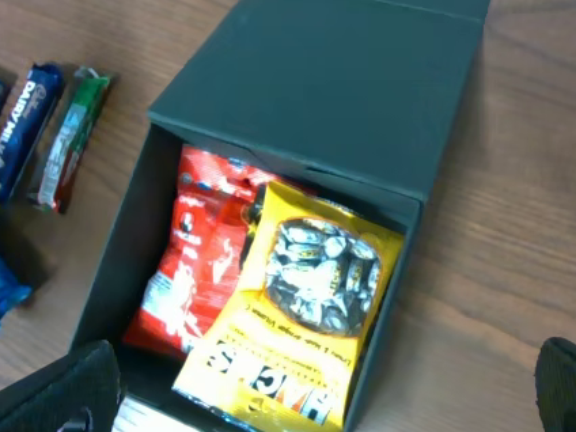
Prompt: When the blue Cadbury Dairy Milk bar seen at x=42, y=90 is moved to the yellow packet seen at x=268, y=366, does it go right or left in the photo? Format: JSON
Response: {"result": "right"}

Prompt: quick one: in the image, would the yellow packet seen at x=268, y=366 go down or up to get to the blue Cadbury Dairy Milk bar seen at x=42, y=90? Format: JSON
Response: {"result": "up"}

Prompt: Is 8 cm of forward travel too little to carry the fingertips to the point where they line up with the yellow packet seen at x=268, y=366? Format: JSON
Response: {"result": true}

